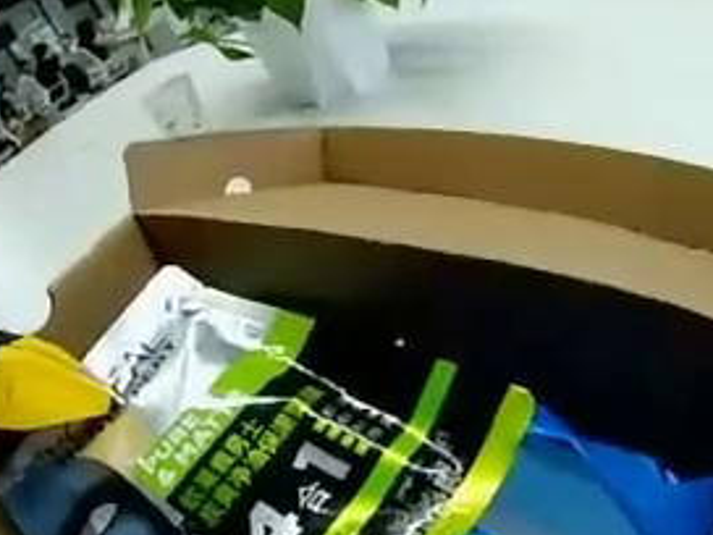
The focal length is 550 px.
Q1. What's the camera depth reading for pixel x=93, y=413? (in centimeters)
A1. 17.3 centimetres

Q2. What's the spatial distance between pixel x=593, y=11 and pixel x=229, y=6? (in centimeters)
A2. 48.3 centimetres

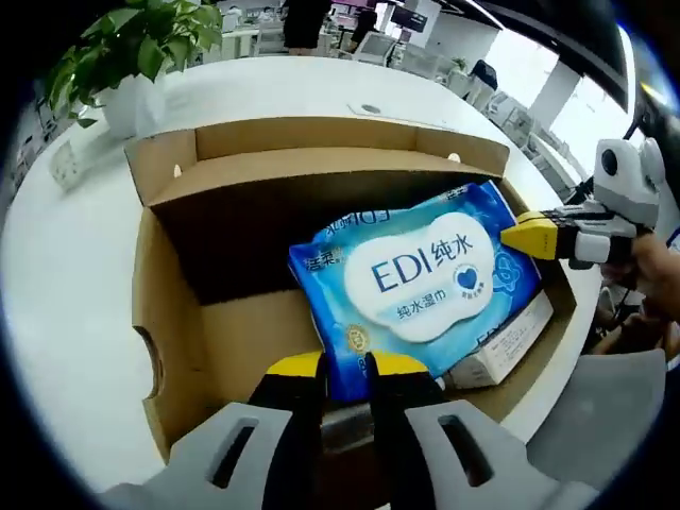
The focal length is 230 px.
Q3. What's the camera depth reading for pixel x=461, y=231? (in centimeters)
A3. 14.4 centimetres

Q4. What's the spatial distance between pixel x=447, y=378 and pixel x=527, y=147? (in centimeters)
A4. 254.9 centimetres

